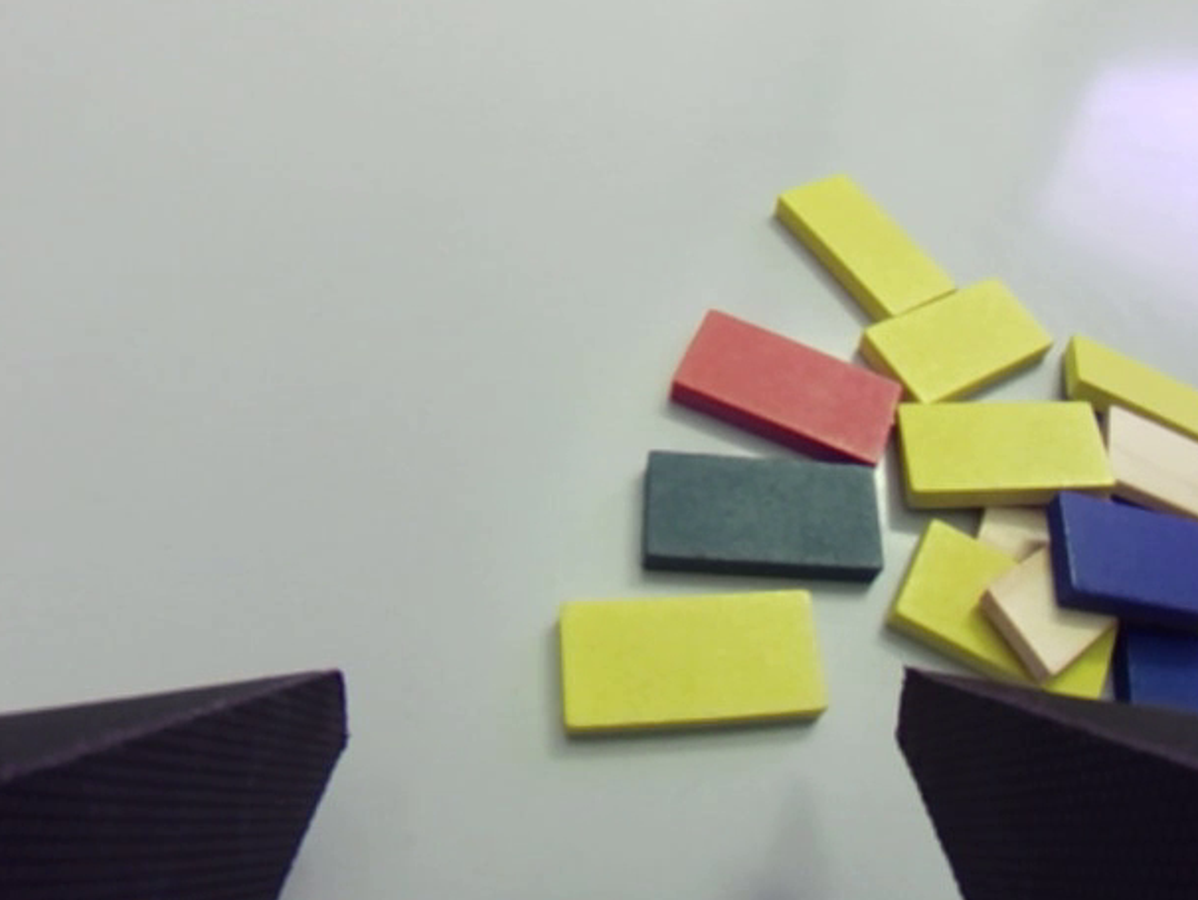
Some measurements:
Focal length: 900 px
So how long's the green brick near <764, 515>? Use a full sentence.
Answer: The length of the green brick near <764, 515> is about 0.043 m.
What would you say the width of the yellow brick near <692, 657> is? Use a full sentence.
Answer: The yellow brick near <692, 657> has a width of 0.022 m.
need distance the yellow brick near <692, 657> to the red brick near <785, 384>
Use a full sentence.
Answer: Going straight from the yellow brick near <692, 657> to the red brick near <785, 384> covers 0.058 m.
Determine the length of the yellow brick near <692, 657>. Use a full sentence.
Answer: In the real world, the longest dimension of the yellow brick near <692, 657> is about 0.042 m.
